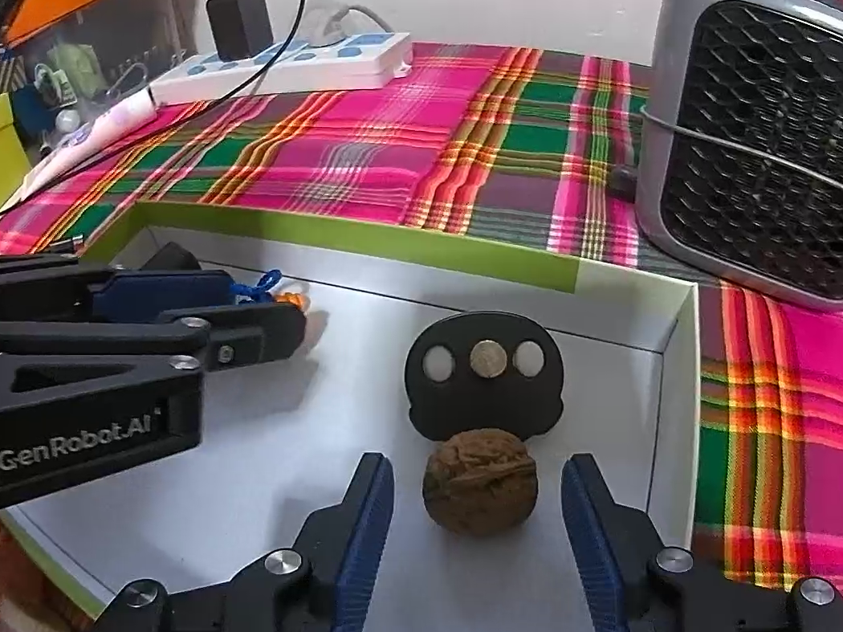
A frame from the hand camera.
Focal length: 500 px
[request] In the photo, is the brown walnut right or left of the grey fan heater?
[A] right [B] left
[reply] B
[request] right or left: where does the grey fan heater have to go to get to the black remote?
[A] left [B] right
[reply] A
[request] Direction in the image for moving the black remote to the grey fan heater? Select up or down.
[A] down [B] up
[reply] B
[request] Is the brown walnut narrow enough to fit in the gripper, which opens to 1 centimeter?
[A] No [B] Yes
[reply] A
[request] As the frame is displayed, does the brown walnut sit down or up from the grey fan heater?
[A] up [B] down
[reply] B
